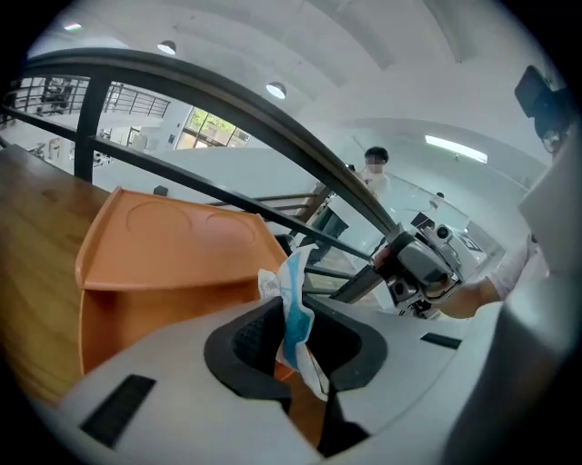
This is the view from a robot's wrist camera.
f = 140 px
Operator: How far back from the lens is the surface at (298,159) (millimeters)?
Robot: Close to 291 mm.
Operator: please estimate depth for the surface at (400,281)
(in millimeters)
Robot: Close to 139 mm.
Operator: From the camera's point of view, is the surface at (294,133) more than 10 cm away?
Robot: yes
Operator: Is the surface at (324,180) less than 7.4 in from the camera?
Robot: no
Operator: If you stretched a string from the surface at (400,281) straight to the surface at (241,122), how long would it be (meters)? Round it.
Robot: Just about 0.36 m.
